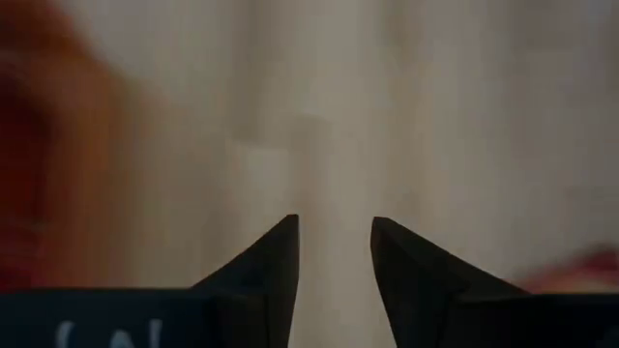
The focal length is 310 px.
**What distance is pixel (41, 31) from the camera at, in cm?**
around 24.1cm

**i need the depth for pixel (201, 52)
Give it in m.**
around 0.263m

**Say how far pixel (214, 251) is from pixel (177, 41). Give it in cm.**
around 17.8cm

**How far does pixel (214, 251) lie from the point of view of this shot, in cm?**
around 25.0cm

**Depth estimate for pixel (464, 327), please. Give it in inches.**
around 2.1in

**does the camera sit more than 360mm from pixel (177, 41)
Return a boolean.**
false

